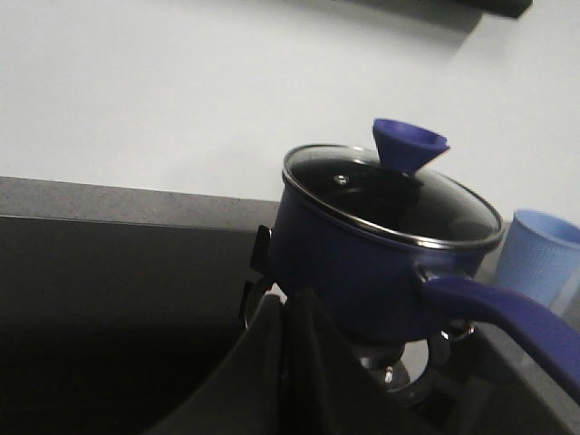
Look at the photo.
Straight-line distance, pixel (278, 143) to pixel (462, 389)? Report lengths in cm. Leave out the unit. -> 34.9
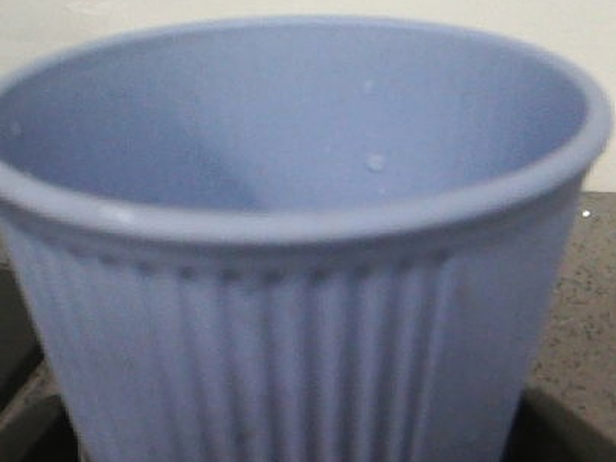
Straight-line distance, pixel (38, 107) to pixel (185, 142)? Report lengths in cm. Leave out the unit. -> 2.6
